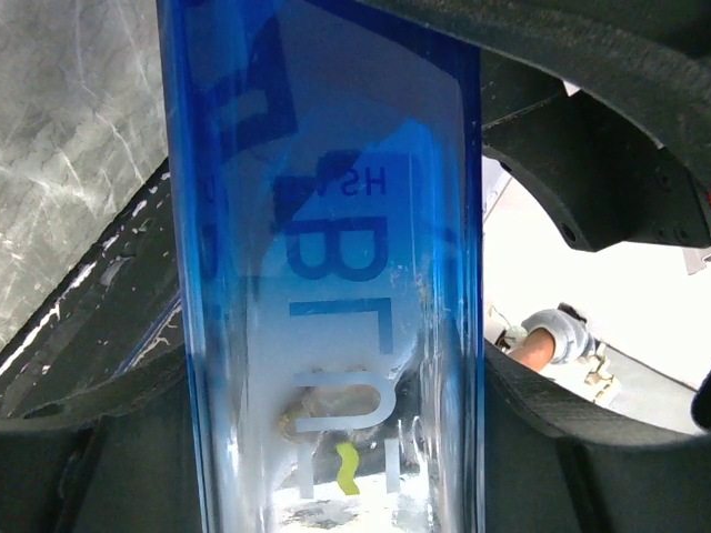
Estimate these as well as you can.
Prompt: Where along the depth axis is the point at (x=586, y=419), counting from the camera? Answer in a sentence.
Response: I'd say 0.072 metres.

Prompt: Depth estimate for the point at (x=609, y=124), please. Answer in a sentence.
Response: The depth is 0.135 metres.

Prompt: Tell me by how much the point at (x=129, y=111) is farther from the camera than the point at (x=474, y=223). Tell me briefly.
Response: Approximately 0.113 metres.

Prompt: From this vantage point, how far off is the point at (x=334, y=287)? Tell me briefly.
Response: Maybe 0.092 metres.

Prompt: Between the point at (x=600, y=48) and the point at (x=8, y=318), which is at greater depth? Answer in a sentence.
Response: That would be the point at (x=8, y=318).

Prompt: If I drew a straight line from the point at (x=609, y=124) to the point at (x=474, y=223), how long would it be? Answer in a sentence.
Response: The distance is about 0.071 metres.

Prompt: What's the length of the vector from the point at (x=8, y=318) to the point at (x=586, y=419)? Answer in a sentence.
Response: They're about 0.226 metres apart.

